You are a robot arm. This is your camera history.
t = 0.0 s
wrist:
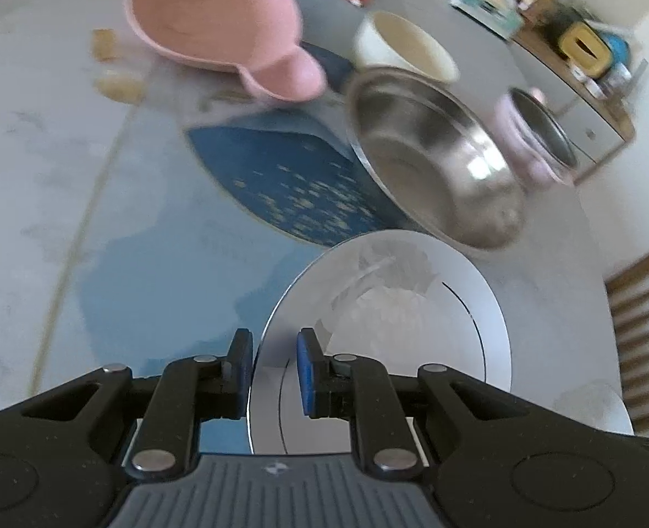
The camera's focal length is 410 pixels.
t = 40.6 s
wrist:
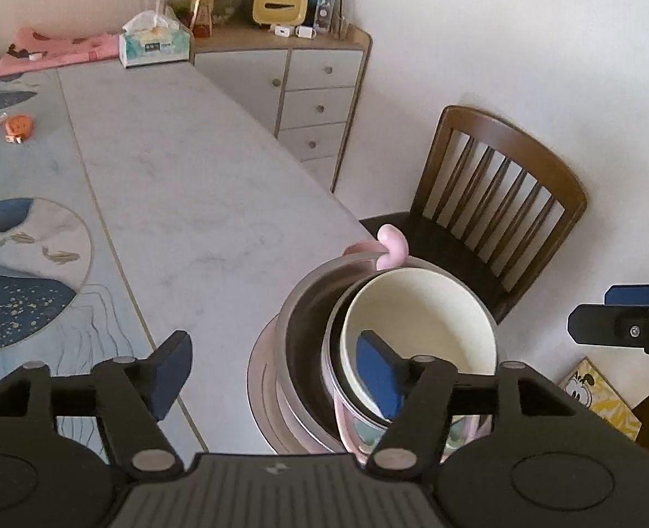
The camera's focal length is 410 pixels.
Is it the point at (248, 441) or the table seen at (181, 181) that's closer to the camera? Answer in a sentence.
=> In the depth comparison of the point at (248, 441) and the table seen at (181, 181), the closer one is the point at (248, 441).
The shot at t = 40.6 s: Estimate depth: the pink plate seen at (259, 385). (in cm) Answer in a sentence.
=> Along the camera's viewing axis, the pink plate seen at (259, 385) is 31.6 cm out.
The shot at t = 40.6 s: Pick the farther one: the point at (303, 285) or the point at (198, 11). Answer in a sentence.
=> Checking the point at (303, 285) against the point at (198, 11), the farther from the camera turns out to be the point at (198, 11).
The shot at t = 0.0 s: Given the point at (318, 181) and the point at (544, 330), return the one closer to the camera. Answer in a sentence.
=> Comparing how far the point at (318, 181) and the point at (544, 330) are from the camera, the nearer is the point at (318, 181).
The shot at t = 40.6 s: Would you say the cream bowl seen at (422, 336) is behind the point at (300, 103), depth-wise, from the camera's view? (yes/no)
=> No
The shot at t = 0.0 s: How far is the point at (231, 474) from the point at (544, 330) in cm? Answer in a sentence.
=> The segment joining the point at (231, 474) and the point at (544, 330) has a length of 39.7 cm.
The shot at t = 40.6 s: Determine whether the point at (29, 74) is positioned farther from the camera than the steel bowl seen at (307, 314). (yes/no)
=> Yes
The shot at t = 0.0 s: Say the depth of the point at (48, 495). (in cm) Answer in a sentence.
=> The distance between the camera and the point at (48, 495) comes out to 4.3 cm.
